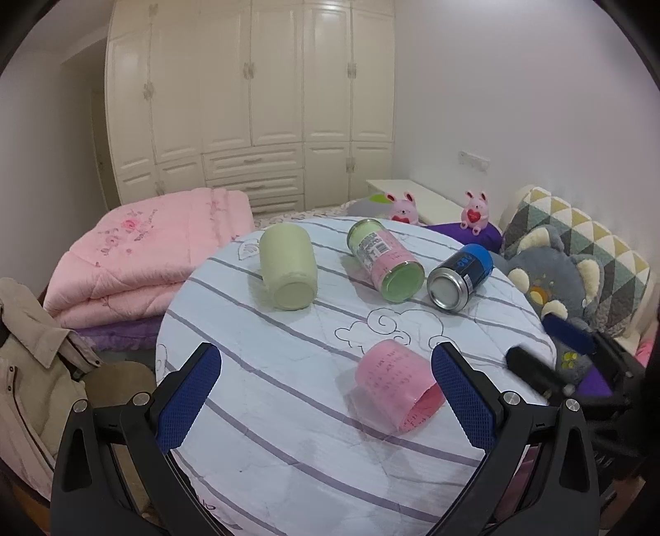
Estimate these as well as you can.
(1) What's the camera depth reading for pixel (542, 243), in m? Tell me briefly.
Solution: Roughly 0.622 meters.
(2) Is the camera closer to the folded pink quilt seen at (140, 264) than to the pale green cup seen at (289, 268)? Return a boolean.
Solution: false
(3) Determine whether the round striped table seen at (289, 412) is located at a distance greater than 0.28 meters from the camera. Return a boolean.
Solution: false
(4) How far does the camera sit from the pink translucent cup seen at (397, 391), in m? Answer in a sentence.
Solution: Its depth is about 0.174 meters.
